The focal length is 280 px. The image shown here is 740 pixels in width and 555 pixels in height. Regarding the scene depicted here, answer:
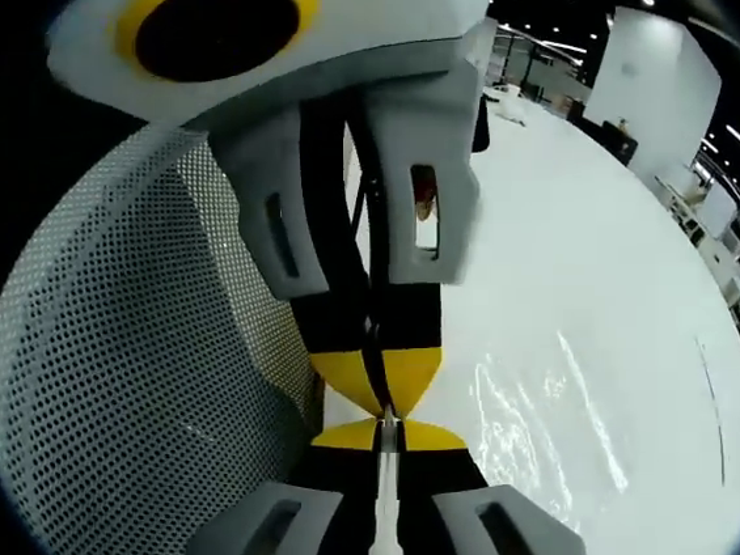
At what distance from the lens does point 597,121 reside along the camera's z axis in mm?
1631

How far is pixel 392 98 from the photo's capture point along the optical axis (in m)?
0.058

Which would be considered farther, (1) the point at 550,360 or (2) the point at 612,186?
(2) the point at 612,186

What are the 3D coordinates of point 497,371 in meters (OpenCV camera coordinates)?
(0.094, 0.070, 0.181)

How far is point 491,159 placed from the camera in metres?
0.429

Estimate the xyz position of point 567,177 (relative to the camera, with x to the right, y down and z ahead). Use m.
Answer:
(0.423, -0.223, 0.457)

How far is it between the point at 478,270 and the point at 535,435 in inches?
6.12

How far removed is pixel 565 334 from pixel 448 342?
0.121 meters

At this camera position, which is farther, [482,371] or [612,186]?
[612,186]

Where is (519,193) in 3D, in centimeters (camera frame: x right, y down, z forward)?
(22.2, -13.0, 35.9)

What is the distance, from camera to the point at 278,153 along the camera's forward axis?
68 mm

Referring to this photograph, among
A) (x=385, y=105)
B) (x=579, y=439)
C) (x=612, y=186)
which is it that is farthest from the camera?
(x=612, y=186)

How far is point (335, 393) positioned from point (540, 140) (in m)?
0.817

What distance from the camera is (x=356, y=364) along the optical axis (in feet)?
0.330

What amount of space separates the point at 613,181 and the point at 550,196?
1.646 feet

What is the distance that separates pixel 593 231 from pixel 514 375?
32.6 cm

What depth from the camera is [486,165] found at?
40.5 centimetres

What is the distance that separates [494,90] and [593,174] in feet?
3.083

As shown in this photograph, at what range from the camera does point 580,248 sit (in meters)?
0.294

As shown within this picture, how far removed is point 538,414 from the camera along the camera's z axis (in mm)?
158

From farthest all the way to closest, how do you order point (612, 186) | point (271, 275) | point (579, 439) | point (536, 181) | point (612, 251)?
1. point (612, 186)
2. point (536, 181)
3. point (612, 251)
4. point (579, 439)
5. point (271, 275)

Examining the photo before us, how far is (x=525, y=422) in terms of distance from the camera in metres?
0.155

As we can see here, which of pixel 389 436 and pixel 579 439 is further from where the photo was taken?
pixel 579 439
